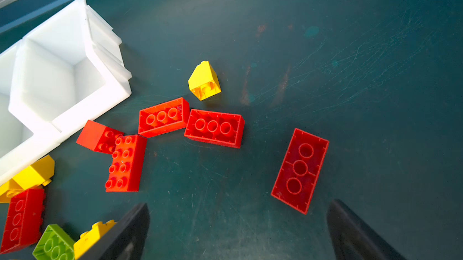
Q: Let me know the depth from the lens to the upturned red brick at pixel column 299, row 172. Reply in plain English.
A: The camera is 0.175m from the upturned red brick at pixel column 299, row 172.
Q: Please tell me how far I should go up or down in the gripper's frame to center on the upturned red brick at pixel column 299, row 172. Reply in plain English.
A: In gripper coordinates, the vertical correction needed to align with the upturned red brick at pixel column 299, row 172 is 0.043m down.
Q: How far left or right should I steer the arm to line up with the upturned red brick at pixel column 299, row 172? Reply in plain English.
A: About 0.067m right.
